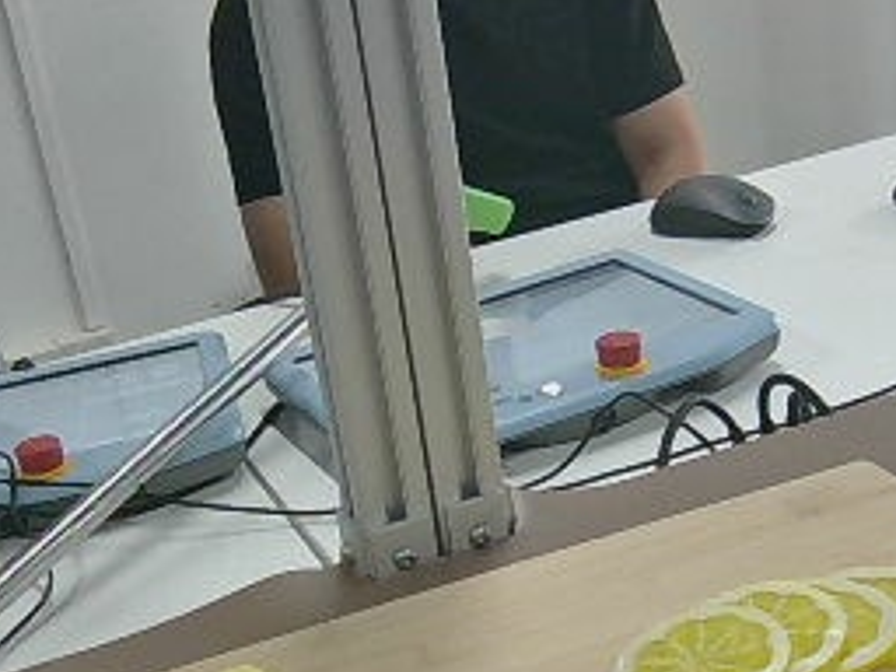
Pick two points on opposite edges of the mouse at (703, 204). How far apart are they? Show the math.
Real size ≈ 9.9 cm
Edges: (652, 204), (775, 204)
Size in pixels = 775 − 652 = 123 px
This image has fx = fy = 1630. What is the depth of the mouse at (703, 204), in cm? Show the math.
Distance from the camera = focal length × real size ÷ size in pixels = 1630 × 9.9 ÷ 123 = 131.2 cm
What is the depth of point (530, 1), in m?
1.584
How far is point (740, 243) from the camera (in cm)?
129.4
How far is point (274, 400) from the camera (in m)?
1.117
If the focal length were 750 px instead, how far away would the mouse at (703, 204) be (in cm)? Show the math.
Distance from the camera = focal length × real size ÷ size in pixels = 750 × 9.9 ÷ 123 = 60.4 cm
